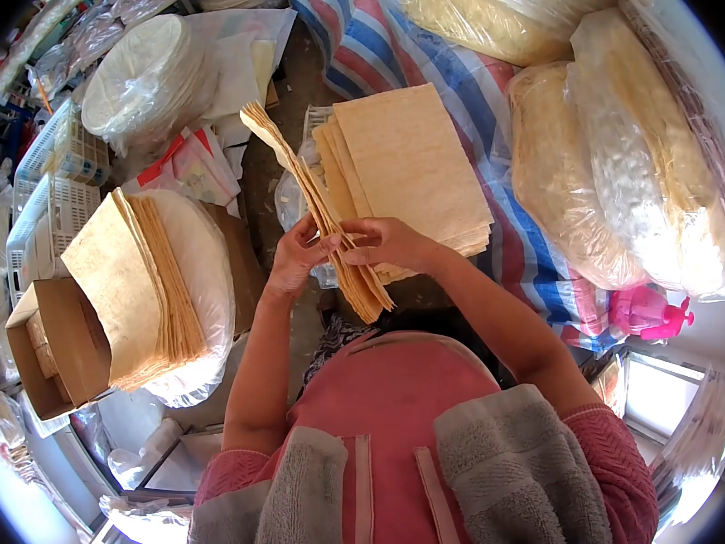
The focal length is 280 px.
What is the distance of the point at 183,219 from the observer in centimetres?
57.3

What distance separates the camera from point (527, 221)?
672 mm

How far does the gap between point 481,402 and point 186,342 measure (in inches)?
23.59

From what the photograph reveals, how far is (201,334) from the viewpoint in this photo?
1.877 ft

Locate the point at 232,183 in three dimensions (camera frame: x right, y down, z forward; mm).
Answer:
(-532, -364, 1021)

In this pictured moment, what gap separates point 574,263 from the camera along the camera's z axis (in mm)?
549

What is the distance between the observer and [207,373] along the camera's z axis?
636mm

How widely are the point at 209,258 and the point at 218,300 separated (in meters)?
0.098

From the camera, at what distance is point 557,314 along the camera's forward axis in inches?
28.23

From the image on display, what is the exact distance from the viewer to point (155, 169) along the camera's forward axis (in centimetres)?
94.3

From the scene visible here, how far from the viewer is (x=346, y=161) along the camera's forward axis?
648 mm

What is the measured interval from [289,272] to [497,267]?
78.2 centimetres

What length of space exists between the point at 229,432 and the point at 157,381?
0.525 metres

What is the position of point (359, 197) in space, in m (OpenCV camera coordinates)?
(-0.008, -0.178, 0.649)

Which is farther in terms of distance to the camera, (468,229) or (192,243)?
(468,229)

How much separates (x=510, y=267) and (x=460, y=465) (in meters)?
0.858

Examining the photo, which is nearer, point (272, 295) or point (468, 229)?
point (272, 295)

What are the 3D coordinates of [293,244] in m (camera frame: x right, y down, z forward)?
(-0.095, -0.038, 0.375)

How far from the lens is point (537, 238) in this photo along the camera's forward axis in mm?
670

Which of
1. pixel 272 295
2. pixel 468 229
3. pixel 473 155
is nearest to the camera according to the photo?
pixel 272 295

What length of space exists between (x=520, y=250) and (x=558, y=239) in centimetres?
27.6

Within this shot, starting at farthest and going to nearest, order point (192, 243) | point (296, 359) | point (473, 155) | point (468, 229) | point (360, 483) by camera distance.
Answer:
point (296, 359) > point (473, 155) > point (468, 229) > point (192, 243) > point (360, 483)

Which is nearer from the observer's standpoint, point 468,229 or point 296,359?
point 468,229
